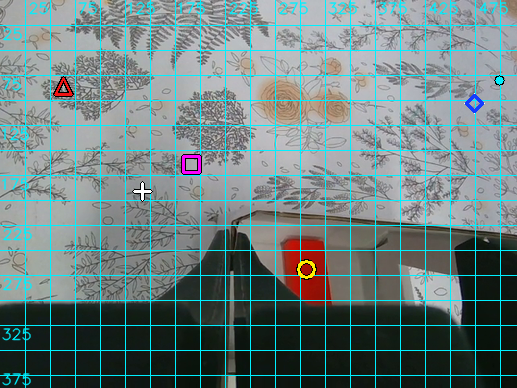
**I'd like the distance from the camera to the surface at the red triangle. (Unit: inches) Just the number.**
9.4

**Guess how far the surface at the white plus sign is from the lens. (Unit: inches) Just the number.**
9.1

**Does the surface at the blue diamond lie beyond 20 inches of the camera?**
no

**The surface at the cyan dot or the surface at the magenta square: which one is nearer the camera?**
surface at the magenta square

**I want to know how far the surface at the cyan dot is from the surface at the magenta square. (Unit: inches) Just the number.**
11.9

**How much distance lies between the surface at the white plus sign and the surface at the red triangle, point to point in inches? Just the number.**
3.8

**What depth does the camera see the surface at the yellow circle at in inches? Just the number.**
9.0

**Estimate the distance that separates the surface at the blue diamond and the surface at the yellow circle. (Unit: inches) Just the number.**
8.9

